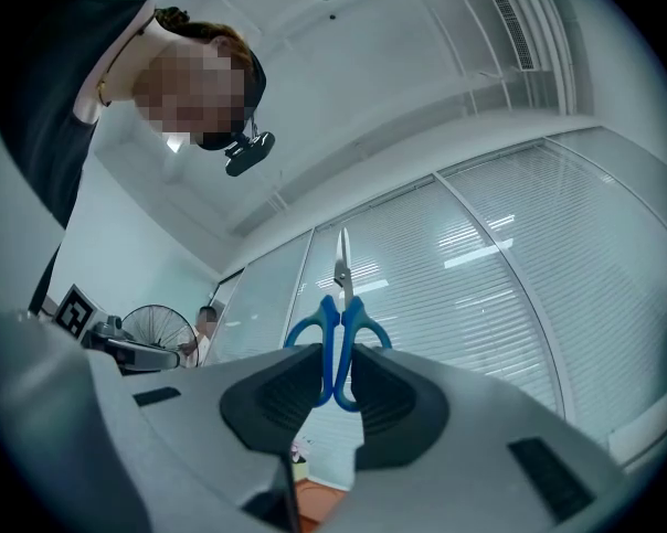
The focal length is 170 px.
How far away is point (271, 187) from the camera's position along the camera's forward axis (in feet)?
7.201

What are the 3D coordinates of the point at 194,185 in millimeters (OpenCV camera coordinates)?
(-2317, -1343, 2175)

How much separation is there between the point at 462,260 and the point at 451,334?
0.320 metres

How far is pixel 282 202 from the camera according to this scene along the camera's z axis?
7.519ft

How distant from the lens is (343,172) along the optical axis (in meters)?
2.063

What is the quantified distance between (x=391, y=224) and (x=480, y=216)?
0.508 metres

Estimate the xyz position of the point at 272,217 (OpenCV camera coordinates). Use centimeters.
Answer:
(-101.6, -80.5, 263.2)

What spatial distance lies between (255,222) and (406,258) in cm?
275.9

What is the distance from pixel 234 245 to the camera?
9.460ft

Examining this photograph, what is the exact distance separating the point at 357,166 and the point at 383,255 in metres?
1.630

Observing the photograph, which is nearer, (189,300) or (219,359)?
(219,359)

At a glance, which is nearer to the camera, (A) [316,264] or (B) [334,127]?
(A) [316,264]

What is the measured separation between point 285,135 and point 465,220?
2.177 meters

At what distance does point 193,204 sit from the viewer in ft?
7.622

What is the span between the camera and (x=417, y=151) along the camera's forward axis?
1.361 meters

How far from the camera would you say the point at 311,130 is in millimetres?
1706

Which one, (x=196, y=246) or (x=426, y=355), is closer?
(x=426, y=355)

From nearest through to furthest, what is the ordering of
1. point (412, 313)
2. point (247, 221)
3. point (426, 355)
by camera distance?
point (426, 355) < point (412, 313) < point (247, 221)

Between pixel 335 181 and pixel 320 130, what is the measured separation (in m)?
0.662

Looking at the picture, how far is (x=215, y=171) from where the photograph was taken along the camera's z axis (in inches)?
80.82

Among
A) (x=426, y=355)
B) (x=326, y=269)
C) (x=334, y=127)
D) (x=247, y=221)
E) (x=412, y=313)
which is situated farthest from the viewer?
(x=247, y=221)

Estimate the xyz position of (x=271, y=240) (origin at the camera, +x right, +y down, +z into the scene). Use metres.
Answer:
(-0.758, -0.322, 1.956)

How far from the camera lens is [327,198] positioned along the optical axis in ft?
5.885
